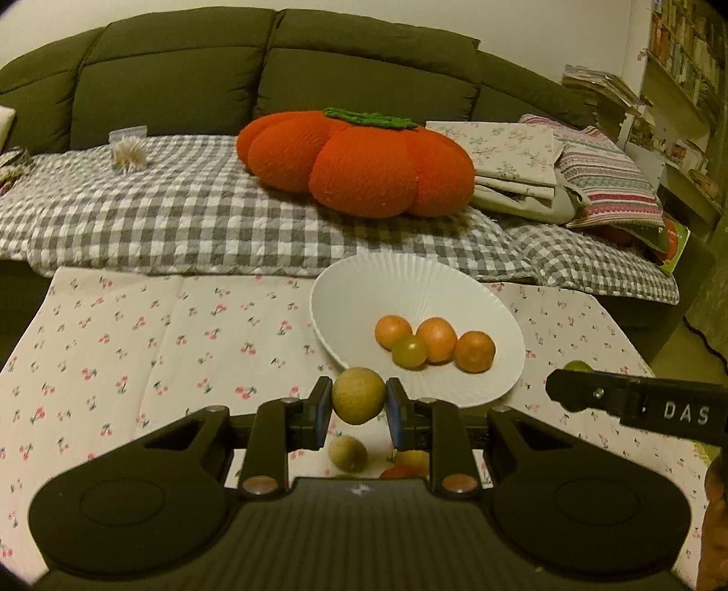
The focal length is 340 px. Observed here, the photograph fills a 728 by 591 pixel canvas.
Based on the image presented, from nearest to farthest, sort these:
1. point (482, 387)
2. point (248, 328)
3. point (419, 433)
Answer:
point (419, 433) → point (482, 387) → point (248, 328)

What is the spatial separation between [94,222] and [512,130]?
2.653 feet

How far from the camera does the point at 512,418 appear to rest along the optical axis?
0.290 ft

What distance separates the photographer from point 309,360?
29.4cm

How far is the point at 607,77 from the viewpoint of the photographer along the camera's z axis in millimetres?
736

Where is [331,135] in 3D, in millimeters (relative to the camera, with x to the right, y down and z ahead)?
(-36, -214, 388)

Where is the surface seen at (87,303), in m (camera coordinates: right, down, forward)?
(-0.308, -0.003, 0.293)

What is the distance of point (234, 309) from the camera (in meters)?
0.336

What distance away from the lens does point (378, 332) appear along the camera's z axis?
0.317 m

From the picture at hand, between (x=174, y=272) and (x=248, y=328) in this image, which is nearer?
(x=248, y=328)

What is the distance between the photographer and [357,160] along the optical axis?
0.366m

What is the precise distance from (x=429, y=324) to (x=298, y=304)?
0.447ft

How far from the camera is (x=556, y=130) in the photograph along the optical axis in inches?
24.89

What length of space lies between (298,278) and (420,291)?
14.1 centimetres

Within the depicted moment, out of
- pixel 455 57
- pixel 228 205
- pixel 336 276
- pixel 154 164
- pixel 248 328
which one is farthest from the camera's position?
pixel 455 57

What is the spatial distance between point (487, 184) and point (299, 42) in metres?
0.631

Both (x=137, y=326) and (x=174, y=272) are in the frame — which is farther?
(x=174, y=272)

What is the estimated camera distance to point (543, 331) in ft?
1.306

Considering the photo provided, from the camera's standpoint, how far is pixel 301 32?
68.8 centimetres

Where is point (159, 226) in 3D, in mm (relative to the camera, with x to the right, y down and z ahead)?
(-238, -95, 347)

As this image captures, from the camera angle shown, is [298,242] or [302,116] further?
[302,116]

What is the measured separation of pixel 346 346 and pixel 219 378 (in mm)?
113

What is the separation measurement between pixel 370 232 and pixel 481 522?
0.399 metres
